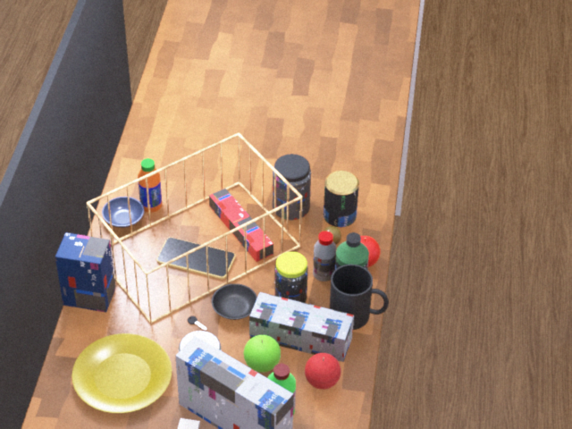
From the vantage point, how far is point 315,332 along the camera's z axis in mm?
2584

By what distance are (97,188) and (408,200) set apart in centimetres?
104.5

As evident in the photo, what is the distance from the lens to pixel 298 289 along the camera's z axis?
266.9 cm

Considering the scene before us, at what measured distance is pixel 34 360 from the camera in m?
3.17

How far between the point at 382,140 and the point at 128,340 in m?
0.82

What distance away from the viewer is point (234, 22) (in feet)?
11.11

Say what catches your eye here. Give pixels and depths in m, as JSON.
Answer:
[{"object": "jar", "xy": [291, 277], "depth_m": 2.642}, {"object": "bottle", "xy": [324, 256], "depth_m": 2.717}]

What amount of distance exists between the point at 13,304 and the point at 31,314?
0.16 metres

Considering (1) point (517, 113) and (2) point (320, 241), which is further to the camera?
(1) point (517, 113)

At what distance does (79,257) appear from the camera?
2.60 meters

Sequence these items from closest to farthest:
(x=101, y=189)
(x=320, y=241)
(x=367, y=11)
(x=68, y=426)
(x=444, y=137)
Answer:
1. (x=68, y=426)
2. (x=320, y=241)
3. (x=367, y=11)
4. (x=101, y=189)
5. (x=444, y=137)

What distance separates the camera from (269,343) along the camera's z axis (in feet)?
8.43

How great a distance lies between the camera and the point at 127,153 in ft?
9.97

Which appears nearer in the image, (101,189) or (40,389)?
(40,389)

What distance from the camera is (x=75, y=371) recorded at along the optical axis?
257.9cm

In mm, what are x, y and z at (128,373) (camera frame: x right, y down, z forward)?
(-313, 315, 2591)

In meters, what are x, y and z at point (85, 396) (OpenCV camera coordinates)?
(-0.390, 0.353, 2.538)

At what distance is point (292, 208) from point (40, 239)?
648mm
